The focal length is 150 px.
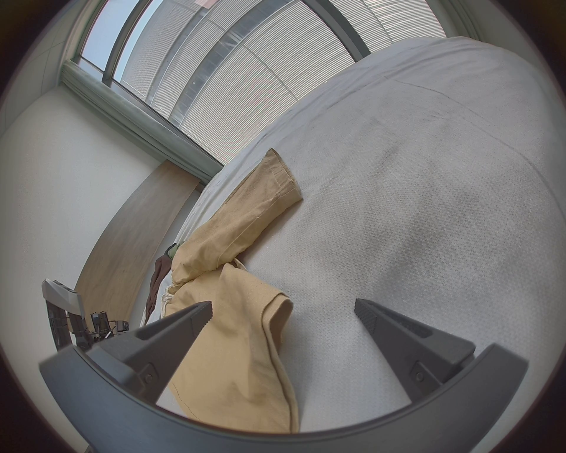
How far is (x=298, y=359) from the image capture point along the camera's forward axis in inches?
3.34

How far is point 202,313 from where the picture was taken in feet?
0.257

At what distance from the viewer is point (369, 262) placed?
89 mm

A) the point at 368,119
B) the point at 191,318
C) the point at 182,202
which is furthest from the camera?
the point at 182,202

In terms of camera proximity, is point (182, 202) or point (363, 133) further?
point (182, 202)

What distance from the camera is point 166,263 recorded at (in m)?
0.495

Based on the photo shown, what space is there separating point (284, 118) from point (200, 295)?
0.727 m

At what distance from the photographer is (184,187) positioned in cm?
118.0

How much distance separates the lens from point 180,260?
360 millimetres

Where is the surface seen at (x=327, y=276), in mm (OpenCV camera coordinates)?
(34, 37, 107)

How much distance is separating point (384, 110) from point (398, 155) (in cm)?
11.2

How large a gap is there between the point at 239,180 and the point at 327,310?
44.9 cm

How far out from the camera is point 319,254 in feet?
0.398

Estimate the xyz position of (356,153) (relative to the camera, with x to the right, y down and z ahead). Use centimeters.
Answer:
(8.4, -8.3, 15.1)

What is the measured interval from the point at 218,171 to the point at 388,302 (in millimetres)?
1453

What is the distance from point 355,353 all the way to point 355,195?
117 mm

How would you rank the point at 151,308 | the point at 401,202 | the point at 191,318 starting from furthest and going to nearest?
the point at 151,308
the point at 401,202
the point at 191,318

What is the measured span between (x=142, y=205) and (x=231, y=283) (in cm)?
123.7

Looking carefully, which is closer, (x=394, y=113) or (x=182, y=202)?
(x=394, y=113)

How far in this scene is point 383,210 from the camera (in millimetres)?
98

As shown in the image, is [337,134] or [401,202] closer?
[401,202]

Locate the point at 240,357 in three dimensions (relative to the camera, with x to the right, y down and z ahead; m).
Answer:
(-0.040, 0.125, 0.115)

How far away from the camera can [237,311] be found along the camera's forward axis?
5.33 inches
